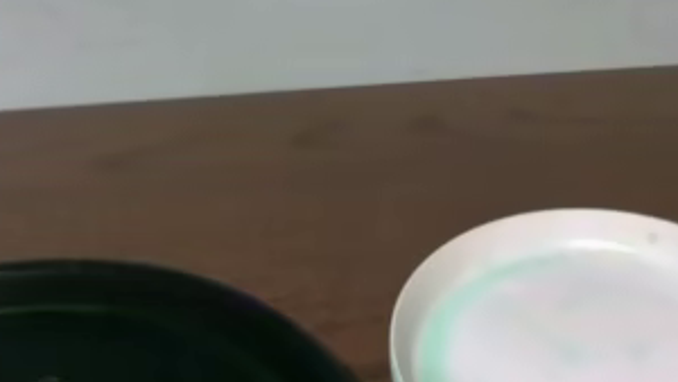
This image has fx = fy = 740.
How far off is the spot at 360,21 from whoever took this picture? ~23.0 inches
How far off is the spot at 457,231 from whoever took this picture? ~16.7 inches
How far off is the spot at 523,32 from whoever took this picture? ~23.3 inches
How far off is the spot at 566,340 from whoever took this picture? ~13.0 inches
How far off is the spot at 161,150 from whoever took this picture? ~21.2 inches
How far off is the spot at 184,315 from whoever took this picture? ~14.7 inches
